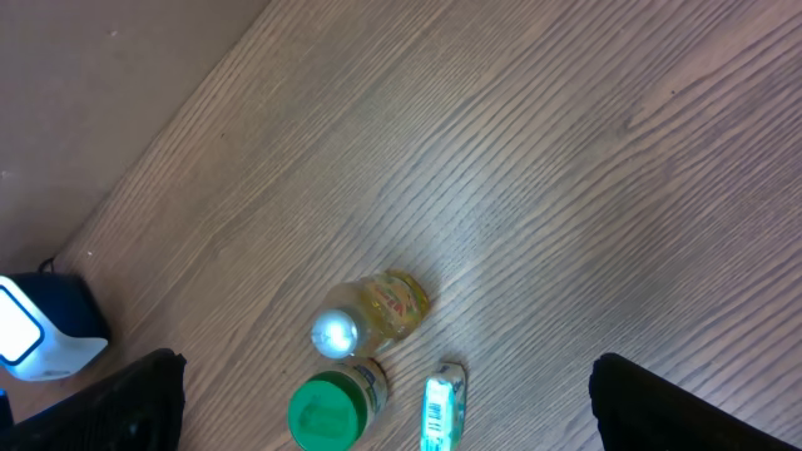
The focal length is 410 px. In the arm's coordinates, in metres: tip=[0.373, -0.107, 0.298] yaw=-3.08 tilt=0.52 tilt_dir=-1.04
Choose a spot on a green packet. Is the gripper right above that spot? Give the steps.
Green packet: pixel (444, 395)
Going straight down, the gripper lands at: (479, 271)
Gap right in the picture ~ -0.026 m
Gap up in the picture ~ -0.102 m
Picture right, in the arm's axes = (cos(yaw), sin(yaw)) = (cos(-3.08), sin(-3.08)) = (-0.998, -0.062)
Picture up, in the arm's axes = (-sin(yaw), cos(yaw)) = (0.062, -0.998)
Move = gap right * picture right + gap up * picture up = -0.026 * (-0.998, -0.062) + (-0.102) * (0.062, -0.998) = (0.020, 0.103) m
New position = tip + move = (0.373, -0.107) + (0.020, 0.103) = (0.393, -0.004) m
Length of the move = sqrt(0.020**2 + 0.103**2) = 0.105 m
Lined up (within 0.02 m)? 0.105 >= 0.02, so no
